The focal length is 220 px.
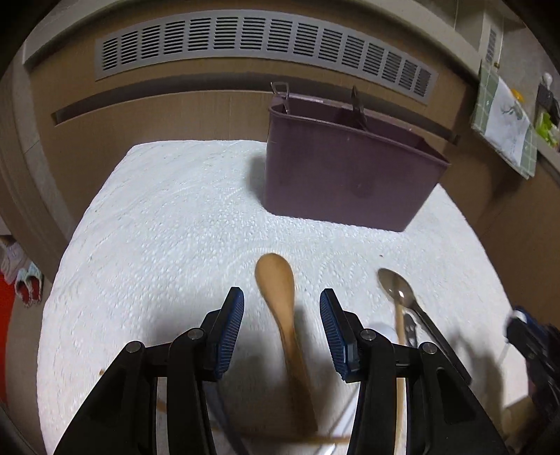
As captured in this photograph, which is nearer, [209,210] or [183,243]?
[183,243]

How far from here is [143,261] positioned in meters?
0.159

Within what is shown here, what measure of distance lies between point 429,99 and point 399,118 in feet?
0.275

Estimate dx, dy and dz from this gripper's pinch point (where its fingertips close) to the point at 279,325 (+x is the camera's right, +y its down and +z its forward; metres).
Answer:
(0.000, 0.028, 0.014)

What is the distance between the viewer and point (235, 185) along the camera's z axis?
244 millimetres

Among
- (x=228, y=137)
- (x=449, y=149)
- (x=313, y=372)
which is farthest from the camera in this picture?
(x=449, y=149)

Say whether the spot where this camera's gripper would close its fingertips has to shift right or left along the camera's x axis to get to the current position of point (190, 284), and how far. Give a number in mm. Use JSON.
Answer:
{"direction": "left", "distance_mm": 71}

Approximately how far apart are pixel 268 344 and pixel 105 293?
0.464 ft

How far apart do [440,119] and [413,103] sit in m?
0.091

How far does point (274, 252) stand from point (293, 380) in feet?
0.355

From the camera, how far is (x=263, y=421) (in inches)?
3.89

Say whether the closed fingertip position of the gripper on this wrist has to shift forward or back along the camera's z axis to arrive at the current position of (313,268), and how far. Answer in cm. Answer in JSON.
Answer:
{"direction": "forward", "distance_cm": 5.4}

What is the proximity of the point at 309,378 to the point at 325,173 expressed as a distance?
0.539ft

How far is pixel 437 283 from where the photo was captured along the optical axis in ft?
0.626

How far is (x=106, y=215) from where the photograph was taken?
18.3 cm

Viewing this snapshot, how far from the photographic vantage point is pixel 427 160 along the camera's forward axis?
6.29 inches

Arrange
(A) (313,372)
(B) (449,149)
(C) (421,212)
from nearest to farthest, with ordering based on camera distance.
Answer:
(A) (313,372) < (C) (421,212) < (B) (449,149)

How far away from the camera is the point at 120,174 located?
231 millimetres

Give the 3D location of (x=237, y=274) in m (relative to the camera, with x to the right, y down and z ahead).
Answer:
(-0.035, 0.030, 0.170)

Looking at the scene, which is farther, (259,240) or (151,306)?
(259,240)

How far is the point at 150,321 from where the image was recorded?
0.129 meters

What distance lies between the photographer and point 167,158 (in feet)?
0.869

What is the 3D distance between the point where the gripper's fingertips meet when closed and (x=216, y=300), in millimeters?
54

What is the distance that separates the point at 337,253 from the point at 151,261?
0.170 metres

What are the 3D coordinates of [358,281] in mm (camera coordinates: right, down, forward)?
(70, 40, 182)

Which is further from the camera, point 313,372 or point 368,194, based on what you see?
point 368,194

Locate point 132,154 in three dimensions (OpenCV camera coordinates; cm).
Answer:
(-23.7, -13.2, 26.7)
